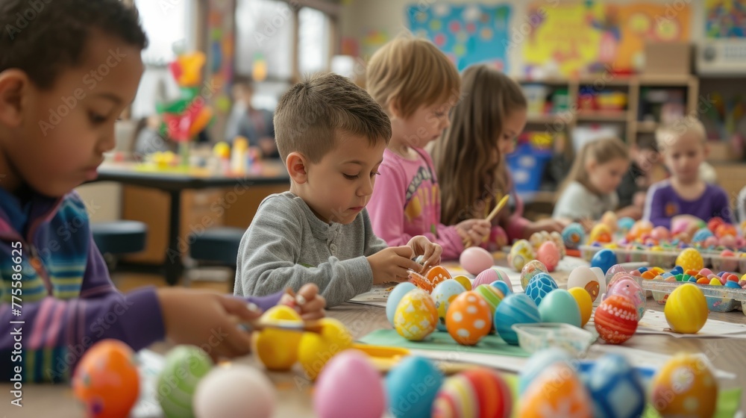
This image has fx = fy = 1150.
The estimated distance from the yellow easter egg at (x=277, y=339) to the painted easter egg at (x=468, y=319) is 0.24m.
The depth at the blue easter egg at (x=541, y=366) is 1.03m.
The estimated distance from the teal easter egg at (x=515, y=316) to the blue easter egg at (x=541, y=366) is 0.25m.
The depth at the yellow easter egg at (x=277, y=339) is 1.15m.
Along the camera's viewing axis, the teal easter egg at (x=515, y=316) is 1.28m out.
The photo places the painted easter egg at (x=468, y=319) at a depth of 1.28m.
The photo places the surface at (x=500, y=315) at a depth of 1.29m.
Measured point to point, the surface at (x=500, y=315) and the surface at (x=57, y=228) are 0.52m apart.
